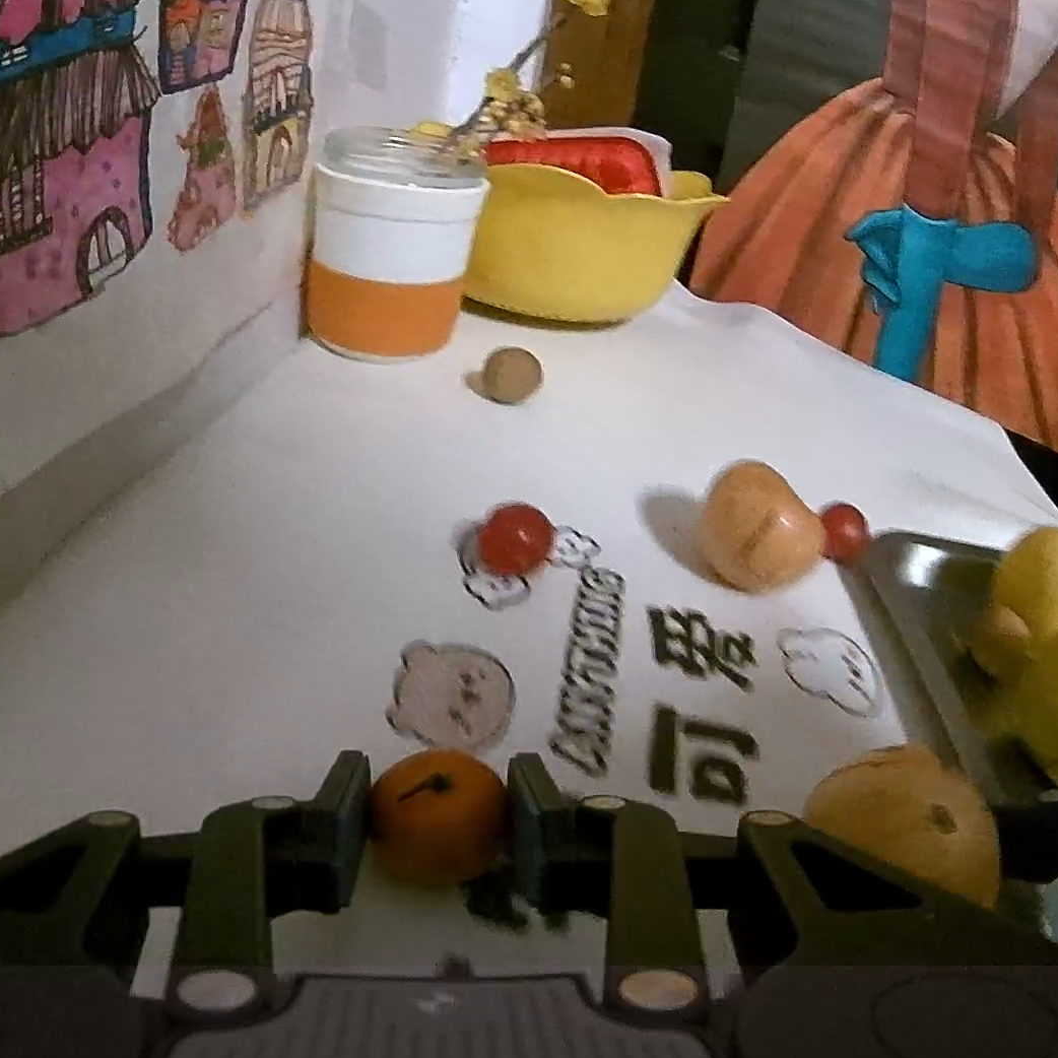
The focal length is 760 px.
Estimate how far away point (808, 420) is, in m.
0.39
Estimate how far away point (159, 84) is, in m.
0.17
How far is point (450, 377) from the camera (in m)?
0.36
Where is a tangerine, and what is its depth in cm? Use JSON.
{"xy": [439, 831], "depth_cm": 13.8}
